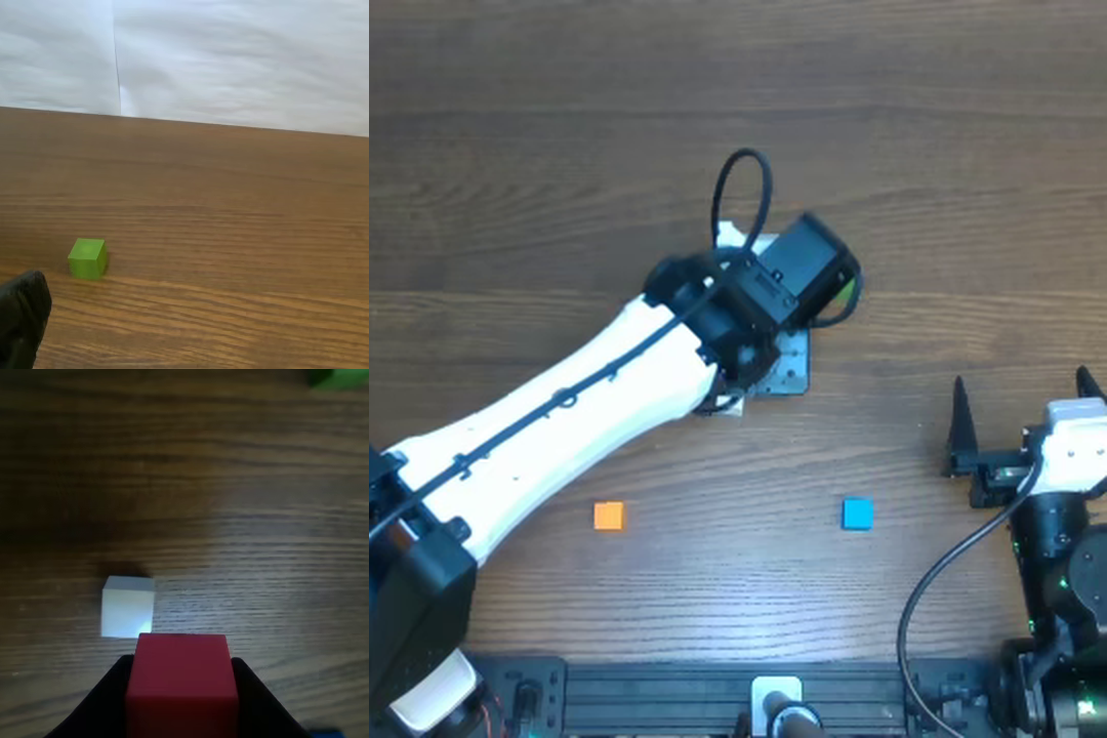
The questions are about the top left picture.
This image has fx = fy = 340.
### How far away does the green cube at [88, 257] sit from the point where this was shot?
30.5 cm

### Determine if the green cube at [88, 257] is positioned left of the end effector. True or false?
true

